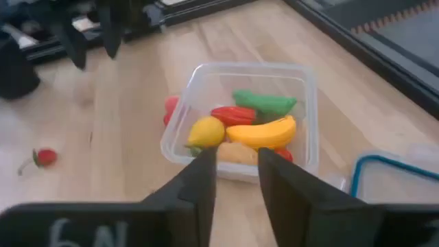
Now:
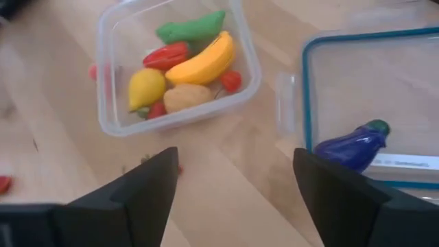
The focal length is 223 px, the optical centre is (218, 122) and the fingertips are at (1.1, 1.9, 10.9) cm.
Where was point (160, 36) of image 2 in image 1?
[234, 97]
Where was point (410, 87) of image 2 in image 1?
out of view
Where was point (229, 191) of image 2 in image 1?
out of view
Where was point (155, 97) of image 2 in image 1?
[210, 143]
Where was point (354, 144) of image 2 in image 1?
out of view
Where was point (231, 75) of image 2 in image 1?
[284, 153]
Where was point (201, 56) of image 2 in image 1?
[263, 127]
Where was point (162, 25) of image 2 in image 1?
[240, 90]
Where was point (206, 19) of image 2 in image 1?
[278, 100]
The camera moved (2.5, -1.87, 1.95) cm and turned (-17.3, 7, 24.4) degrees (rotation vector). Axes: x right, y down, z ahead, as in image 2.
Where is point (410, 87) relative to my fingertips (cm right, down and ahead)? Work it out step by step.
In image 1: out of view, so can't triangulate
Depth by eye ≈ 22.4 cm
Right of the camera ≈ 19.6 cm
Down from the camera ≈ -3.5 cm
Offset = (right, down, depth) − fingertips = (19.6, -3.5, 22.4) − (1.1, 1.9, 10.9) = (18.5, -5.4, 11.5) cm
Would closing now pinch that exact spot? no
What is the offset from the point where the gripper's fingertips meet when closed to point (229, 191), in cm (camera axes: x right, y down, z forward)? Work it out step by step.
In image 1: out of view, so can't triangulate
Depth by eye ≈ 24.4 cm
Right of the camera ≈ 1.2 cm
Down from the camera ≈ 7.7 cm
Offset = (right, down, depth) − fingertips = (1.2, 7.7, 24.4) − (1.1, 1.9, 10.9) = (0.1, 5.8, 13.5) cm
Would closing now pinch that exact spot? no
